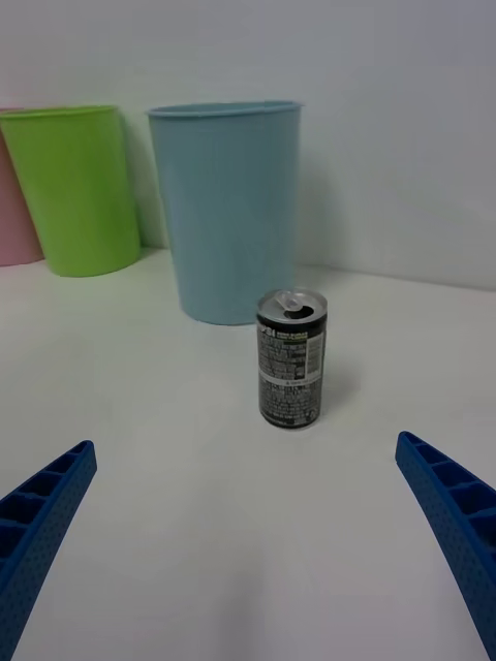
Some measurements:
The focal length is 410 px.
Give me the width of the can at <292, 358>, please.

~4.8 centimetres.

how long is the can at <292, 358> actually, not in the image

~10.9 centimetres.

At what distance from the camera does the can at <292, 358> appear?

~28.7 centimetres.

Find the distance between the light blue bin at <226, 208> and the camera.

~40.1 centimetres.

